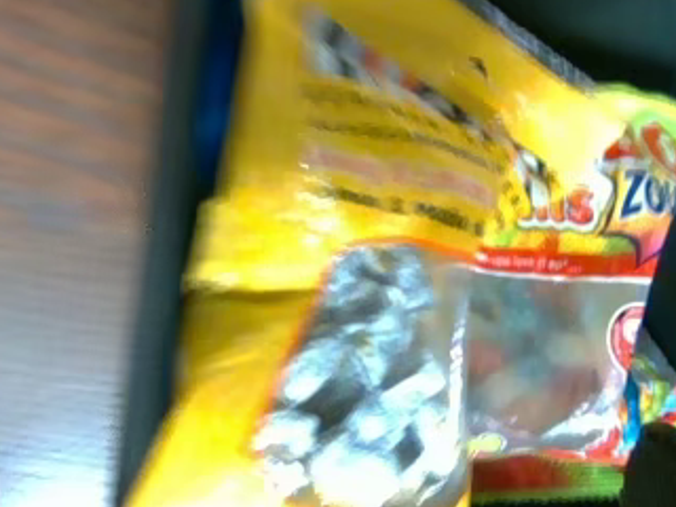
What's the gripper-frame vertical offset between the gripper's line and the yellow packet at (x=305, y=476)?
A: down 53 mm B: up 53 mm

A: down 53 mm

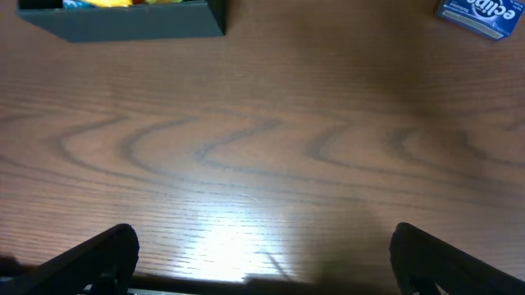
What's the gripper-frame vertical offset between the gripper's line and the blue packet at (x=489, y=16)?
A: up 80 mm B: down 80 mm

A: up 80 mm

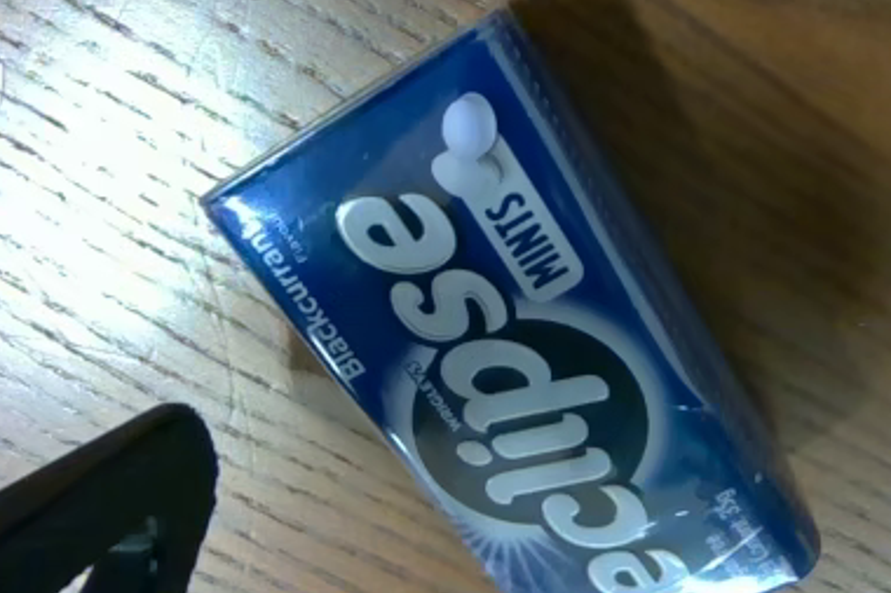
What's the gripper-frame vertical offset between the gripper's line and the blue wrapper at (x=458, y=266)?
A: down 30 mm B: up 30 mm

B: up 30 mm

